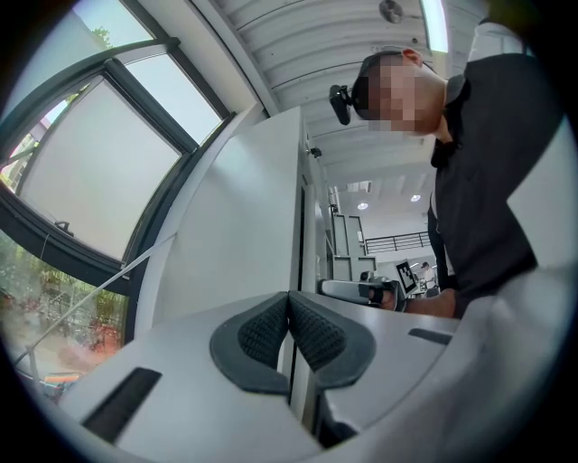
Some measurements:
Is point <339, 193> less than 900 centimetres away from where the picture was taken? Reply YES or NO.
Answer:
YES
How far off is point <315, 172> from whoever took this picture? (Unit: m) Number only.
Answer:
0.456
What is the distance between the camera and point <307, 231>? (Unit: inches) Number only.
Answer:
8.8
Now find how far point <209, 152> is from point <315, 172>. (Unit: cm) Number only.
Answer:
65.7
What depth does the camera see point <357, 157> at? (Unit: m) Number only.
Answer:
1.732
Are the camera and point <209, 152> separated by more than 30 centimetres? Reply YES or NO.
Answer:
YES
